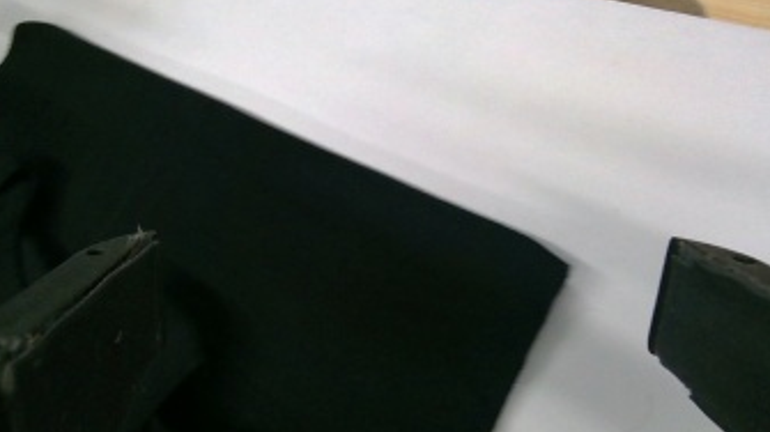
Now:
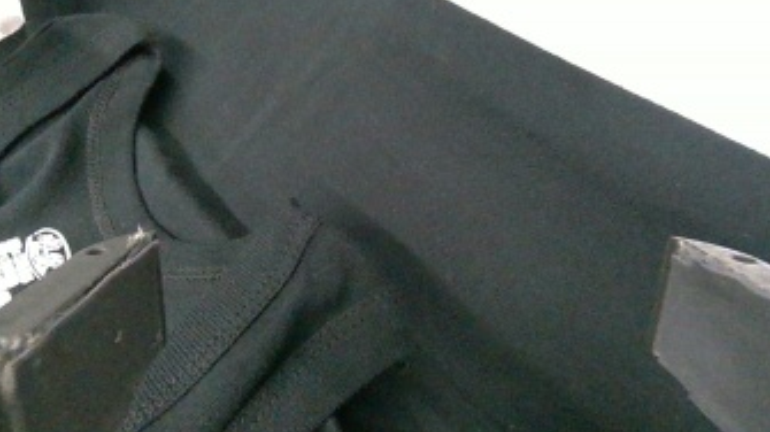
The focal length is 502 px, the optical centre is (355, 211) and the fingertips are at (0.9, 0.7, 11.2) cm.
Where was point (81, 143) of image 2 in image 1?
out of view
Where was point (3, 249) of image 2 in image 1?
out of view
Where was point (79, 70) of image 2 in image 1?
out of view
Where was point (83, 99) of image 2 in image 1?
out of view
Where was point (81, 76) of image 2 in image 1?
out of view
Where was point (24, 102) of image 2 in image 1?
out of view
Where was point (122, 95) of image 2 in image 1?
[6, 212]
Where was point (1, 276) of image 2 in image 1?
out of view
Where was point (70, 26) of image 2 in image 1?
out of view
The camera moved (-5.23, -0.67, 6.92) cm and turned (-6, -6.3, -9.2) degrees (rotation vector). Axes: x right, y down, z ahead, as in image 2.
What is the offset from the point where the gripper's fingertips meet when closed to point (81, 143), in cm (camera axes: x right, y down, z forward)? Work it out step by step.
Match in image 1: out of view, so can't triangulate
Depth by eye ~ 19.7 cm
Right of the camera ~ -10.9 cm
Down from the camera ~ -2.7 cm
From the fingertips = (right, down, depth) - fingertips = (-10.9, -2.7, 19.7) - (0.9, 0.7, 11.2) = (-11.8, -3.4, 8.5) cm
Would the fingertips close on that exact spot? no
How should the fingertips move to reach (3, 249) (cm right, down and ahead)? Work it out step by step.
Match in image 1: out of view, so can't triangulate
Depth by eye ~ 18.4 cm
Right of the camera ~ -13.1 cm
Down from the camera ~ 1.4 cm
From the fingertips = (right, down, depth) - fingertips = (-13.1, 1.4, 18.4) - (0.9, 0.7, 11.2) = (-14.0, 0.7, 7.2) cm
Would the fingertips close on that exact spot? no
